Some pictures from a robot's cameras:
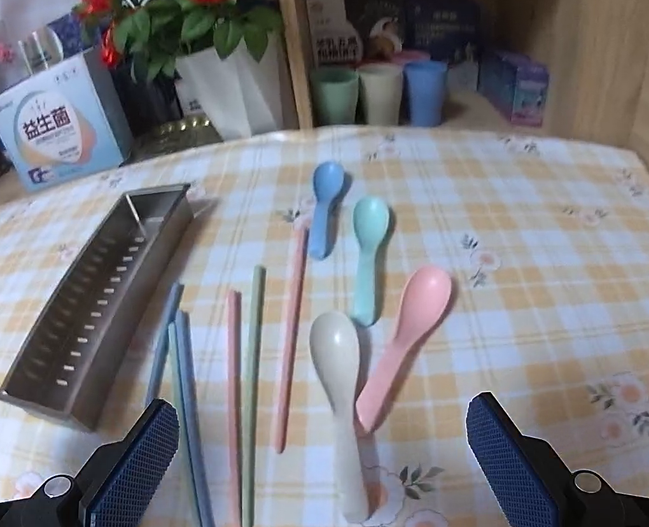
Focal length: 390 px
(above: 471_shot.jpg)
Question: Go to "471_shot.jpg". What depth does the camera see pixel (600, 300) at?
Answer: roughly 0.293 meters

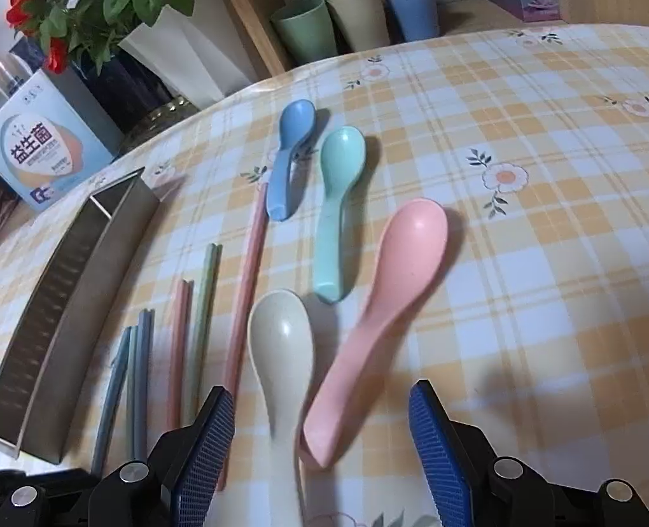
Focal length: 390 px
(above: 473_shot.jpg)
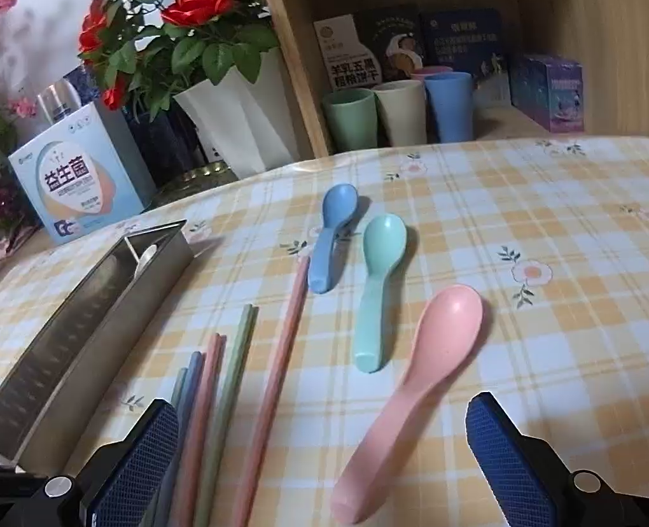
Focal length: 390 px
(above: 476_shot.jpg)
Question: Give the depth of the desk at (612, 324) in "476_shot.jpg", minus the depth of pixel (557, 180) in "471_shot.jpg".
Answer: -0.246 meters

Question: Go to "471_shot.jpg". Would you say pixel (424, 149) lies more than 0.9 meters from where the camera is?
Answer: no

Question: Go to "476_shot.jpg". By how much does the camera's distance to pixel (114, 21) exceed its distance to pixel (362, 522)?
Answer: roughly 0.205 meters

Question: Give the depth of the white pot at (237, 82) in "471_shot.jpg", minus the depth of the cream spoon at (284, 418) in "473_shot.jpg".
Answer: 0.317 meters

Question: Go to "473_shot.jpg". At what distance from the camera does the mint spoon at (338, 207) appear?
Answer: roughly 0.237 meters

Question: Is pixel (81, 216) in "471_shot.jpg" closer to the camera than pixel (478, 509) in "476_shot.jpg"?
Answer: no

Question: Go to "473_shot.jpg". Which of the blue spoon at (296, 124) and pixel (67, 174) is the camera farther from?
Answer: pixel (67, 174)

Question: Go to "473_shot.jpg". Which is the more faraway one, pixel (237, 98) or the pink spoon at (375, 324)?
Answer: pixel (237, 98)

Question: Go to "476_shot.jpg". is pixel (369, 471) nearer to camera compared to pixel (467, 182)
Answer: yes

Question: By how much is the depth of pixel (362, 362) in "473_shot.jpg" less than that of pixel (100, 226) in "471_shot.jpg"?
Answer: 0.216 meters

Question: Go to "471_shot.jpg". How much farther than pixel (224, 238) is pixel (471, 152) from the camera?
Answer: roughly 0.092 meters

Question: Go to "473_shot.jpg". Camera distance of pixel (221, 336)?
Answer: roughly 0.231 meters

